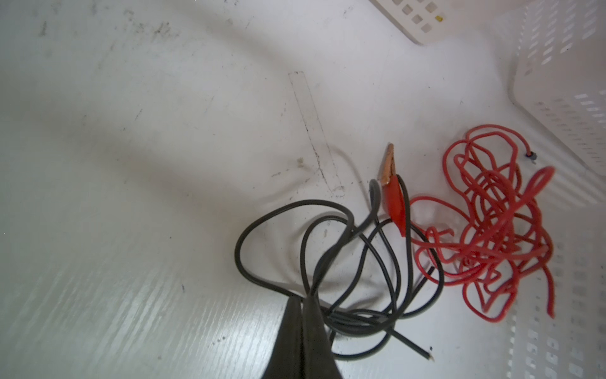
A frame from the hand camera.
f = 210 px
> Taking 250mm as the threshold, is the point at <290, 59> beyond it from the camera? Yes or no?
no
> Taking 90mm as the threshold, is the point at <219, 350> beyond it from the camera? Yes or no?
yes
> Taking 400mm as the threshold, is the point at <489, 359> beyond it from the camera? Yes or no?
no
> Taking 70mm as the threshold, is the point at <261, 171> beyond it from the camera? Yes or no?
yes
> Taking 300mm as the threshold, is the point at <253, 64> beyond it from the camera? Yes or no?
no
